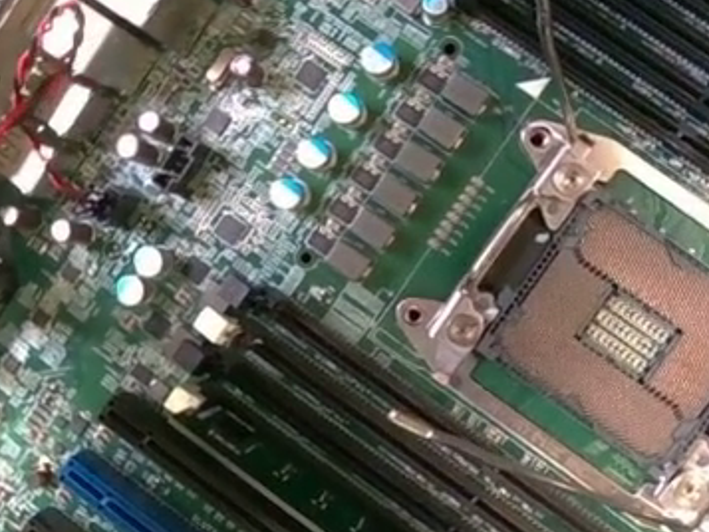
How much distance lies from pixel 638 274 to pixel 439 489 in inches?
3.01

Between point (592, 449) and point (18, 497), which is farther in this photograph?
point (18, 497)

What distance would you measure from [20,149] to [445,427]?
132 mm

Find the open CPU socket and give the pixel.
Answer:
(626, 330)

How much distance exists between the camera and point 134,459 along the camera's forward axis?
22.0 centimetres

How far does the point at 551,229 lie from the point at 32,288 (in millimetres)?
144

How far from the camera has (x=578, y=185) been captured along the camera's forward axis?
193mm

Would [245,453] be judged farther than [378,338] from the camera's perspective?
No

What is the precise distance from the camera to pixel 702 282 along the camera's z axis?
194 millimetres

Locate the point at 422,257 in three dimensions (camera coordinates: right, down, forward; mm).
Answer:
(18, -2, 206)

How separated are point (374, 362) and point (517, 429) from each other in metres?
0.041

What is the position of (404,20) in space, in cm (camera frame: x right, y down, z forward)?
(1.3, -6.4, 20.7)

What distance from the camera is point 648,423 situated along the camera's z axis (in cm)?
19.5

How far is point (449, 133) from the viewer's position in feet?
0.651

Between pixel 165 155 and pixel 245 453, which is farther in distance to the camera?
pixel 165 155

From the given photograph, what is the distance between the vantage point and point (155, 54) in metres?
0.215

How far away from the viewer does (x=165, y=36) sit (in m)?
0.203

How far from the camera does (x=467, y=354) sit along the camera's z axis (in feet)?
0.667
